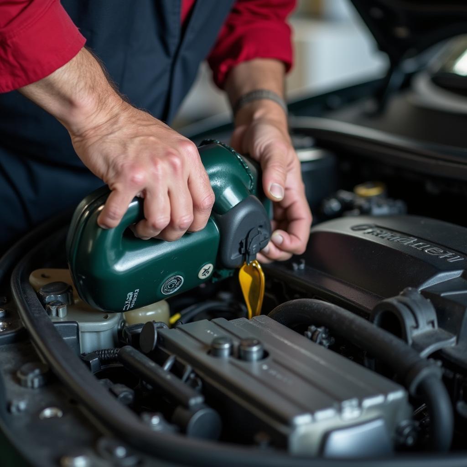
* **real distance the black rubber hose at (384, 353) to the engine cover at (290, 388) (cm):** 10.5
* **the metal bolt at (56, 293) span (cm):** 4.0
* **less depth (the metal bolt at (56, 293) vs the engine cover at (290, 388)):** engine cover
